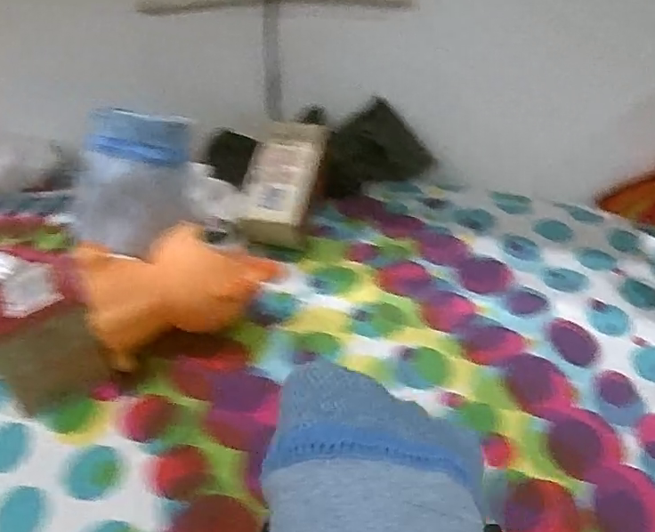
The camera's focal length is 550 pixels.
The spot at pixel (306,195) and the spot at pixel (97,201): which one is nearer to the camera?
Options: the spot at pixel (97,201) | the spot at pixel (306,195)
the spot at pixel (97,201)
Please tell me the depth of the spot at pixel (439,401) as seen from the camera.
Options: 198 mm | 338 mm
198 mm
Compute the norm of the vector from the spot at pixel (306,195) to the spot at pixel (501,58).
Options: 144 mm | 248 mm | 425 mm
144 mm
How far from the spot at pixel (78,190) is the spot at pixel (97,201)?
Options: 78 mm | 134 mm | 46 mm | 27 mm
46 mm
